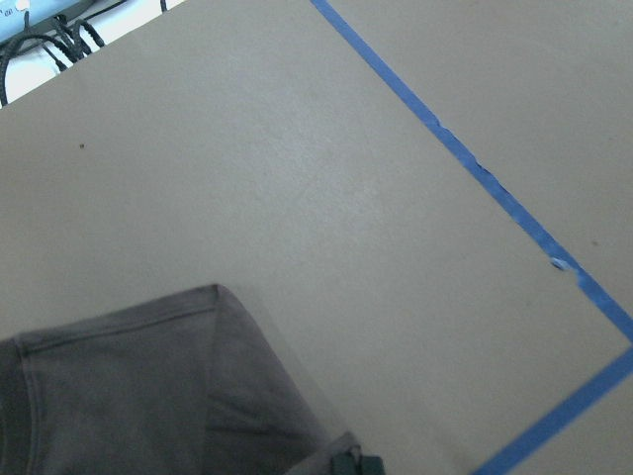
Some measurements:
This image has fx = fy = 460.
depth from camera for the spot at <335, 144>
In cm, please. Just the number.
30.0

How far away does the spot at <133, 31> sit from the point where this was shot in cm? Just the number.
36.7

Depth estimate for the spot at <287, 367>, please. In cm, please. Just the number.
24.8

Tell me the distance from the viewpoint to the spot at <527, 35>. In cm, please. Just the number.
31.5

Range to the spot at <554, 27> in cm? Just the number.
31.5

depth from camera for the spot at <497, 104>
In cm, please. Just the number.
29.6

